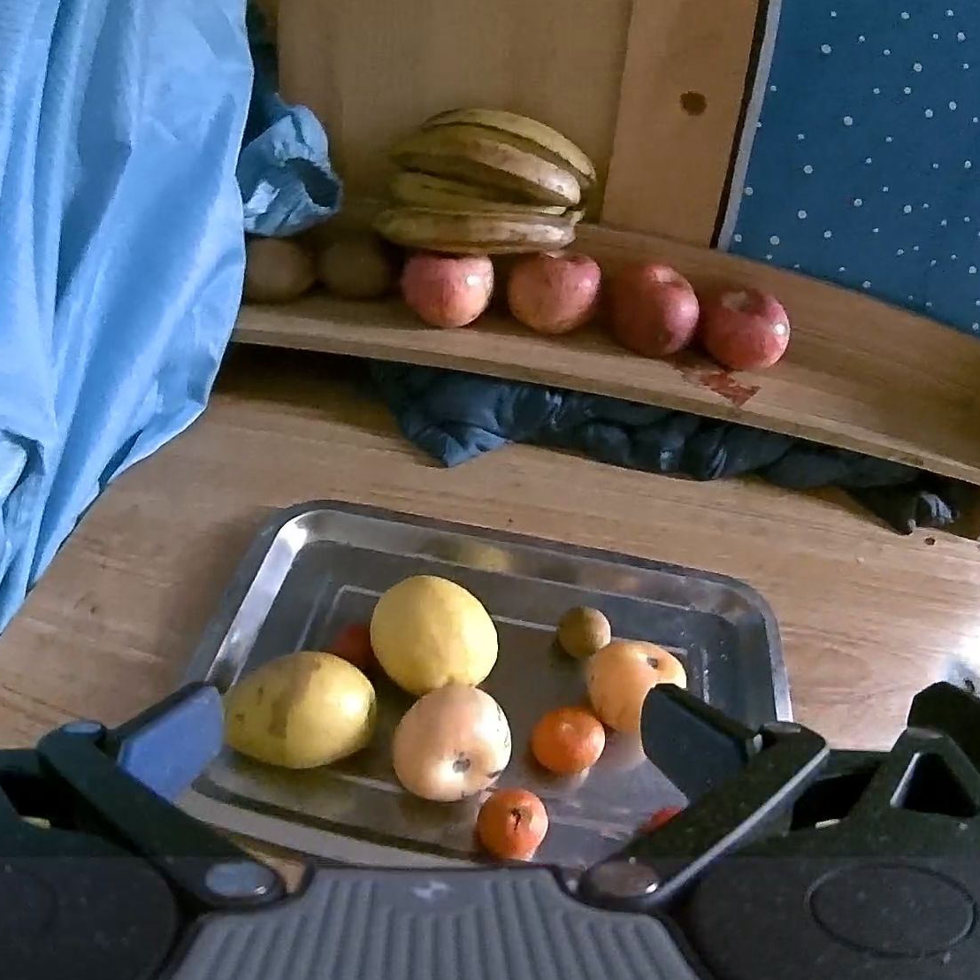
What would you say the width of the pale apple is (centimetres)? -> around 5.1 cm
The mandarin width (centimetres)? -> around 3.4 cm
Which is farther away in this picture, the mandarin or the steel tray? -> the steel tray
How far are the steel tray at x=285, y=561 and the mandarin at x=567, y=738 from each other (centimetres)? -> around 18.8 cm
